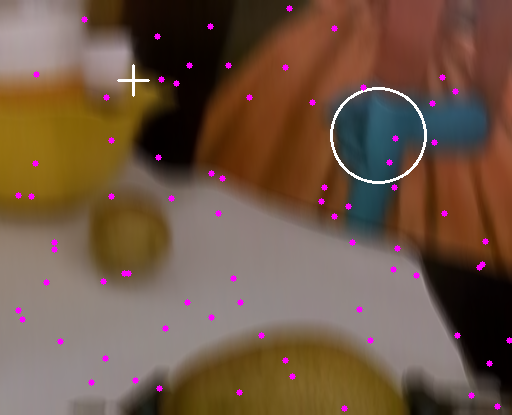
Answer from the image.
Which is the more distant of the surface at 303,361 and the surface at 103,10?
Farther: the surface at 103,10

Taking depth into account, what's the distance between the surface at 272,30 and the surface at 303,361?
Just about 618mm.

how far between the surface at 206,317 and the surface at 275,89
Estimated: 460mm.

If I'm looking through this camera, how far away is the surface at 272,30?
Looks like 667mm.

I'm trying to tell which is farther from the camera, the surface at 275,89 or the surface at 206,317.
That's the surface at 275,89.

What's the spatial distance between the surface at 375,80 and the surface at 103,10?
Looks like 396mm.

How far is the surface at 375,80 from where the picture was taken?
Estimated at 688mm.

